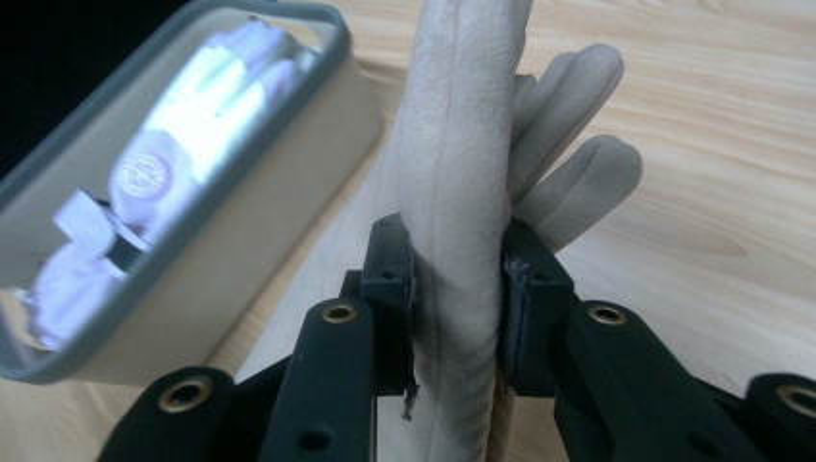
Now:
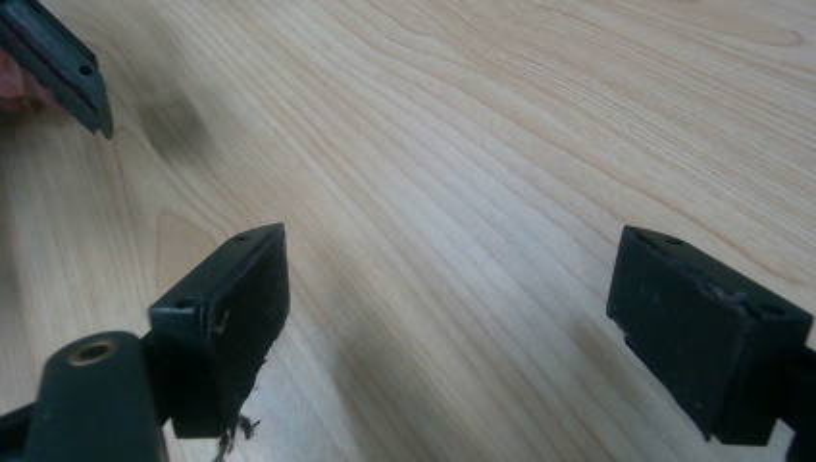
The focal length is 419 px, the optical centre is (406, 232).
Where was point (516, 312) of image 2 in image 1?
out of view
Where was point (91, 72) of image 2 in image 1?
moved
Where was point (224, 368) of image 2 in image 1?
on the gripper
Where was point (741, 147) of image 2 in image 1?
out of view
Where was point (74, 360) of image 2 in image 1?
on the gripper
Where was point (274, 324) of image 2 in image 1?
on the gripper
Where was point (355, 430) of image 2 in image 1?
out of view
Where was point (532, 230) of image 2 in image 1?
out of view
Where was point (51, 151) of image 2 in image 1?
out of view
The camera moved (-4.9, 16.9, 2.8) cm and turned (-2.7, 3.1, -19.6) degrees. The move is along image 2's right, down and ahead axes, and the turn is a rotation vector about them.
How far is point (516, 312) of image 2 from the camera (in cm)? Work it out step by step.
Match in image 1: out of view, so can't triangulate
Depth: about 11.6 cm
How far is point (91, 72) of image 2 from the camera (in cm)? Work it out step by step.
Match in image 1: it moved, so can't triangulate
Depth: about 12.5 cm
